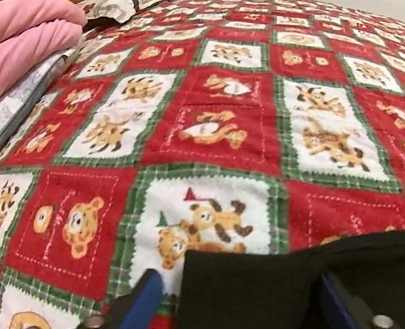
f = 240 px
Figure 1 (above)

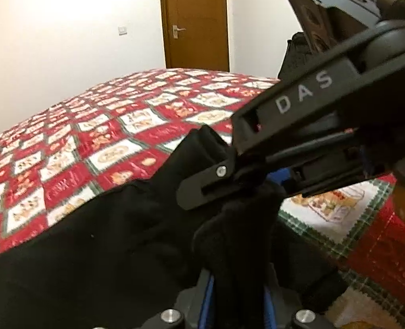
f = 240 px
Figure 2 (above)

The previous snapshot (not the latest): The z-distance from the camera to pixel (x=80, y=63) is 36.6 centimeters.
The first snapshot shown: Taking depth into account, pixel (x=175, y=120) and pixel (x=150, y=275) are 13.5 centimeters apart.
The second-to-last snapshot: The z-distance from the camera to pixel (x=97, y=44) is 42.9 centimeters.
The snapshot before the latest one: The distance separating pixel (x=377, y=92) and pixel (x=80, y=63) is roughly 45.1 centimeters.
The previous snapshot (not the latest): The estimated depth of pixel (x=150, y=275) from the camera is 9.7 centimeters.
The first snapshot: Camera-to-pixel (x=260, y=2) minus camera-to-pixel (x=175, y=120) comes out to 45.5 centimeters.
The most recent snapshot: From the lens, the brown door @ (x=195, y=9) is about 237.2 centimeters away.
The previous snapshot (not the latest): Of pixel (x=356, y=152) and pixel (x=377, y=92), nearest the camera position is pixel (x=356, y=152).
